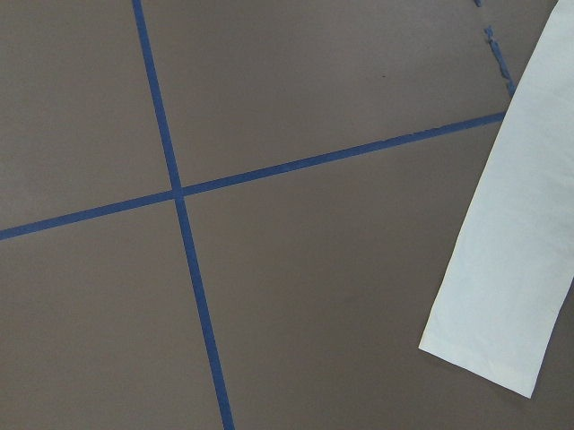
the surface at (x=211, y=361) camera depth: 41 cm
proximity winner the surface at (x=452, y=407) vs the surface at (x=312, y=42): the surface at (x=452, y=407)
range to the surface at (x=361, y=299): 43 cm
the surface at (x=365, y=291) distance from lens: 43 cm
